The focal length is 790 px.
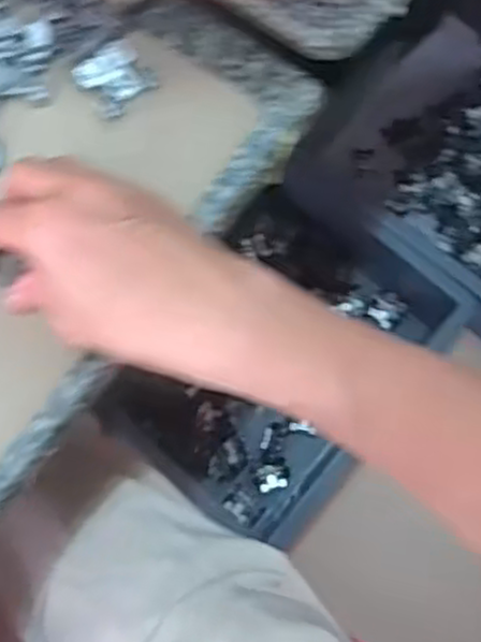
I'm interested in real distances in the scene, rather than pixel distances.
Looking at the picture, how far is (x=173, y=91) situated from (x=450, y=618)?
1097 mm

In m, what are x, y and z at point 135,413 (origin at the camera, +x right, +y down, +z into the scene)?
(-0.131, 0.112, 0.991)

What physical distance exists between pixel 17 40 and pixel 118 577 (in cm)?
32.9

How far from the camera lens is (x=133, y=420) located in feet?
3.25

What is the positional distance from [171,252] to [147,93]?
140 mm

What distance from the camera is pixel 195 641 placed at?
478 mm

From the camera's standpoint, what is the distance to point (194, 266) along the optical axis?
29.5 cm

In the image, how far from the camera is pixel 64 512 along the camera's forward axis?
0.54m

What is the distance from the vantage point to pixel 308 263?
1.12 metres

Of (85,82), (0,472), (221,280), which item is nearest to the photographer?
(221,280)

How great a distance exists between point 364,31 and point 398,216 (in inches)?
29.55

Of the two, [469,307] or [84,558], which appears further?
[469,307]

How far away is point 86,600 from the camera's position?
0.51 meters

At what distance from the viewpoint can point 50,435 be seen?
36.1 centimetres

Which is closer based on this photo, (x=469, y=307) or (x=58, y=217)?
(x=58, y=217)

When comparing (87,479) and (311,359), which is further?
(87,479)

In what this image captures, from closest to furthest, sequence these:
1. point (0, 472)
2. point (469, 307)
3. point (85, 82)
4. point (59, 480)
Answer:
point (0, 472) < point (85, 82) < point (59, 480) < point (469, 307)

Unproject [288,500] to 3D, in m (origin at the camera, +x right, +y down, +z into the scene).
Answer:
(0.057, 0.222, 1.033)

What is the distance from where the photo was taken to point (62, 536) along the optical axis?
0.53 meters

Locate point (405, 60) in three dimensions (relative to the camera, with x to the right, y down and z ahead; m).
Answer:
(0.251, -0.400, 1.199)

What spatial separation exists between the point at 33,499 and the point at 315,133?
75.0 cm

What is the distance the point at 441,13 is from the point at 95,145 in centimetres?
95.2

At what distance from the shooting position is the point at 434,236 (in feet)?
3.75
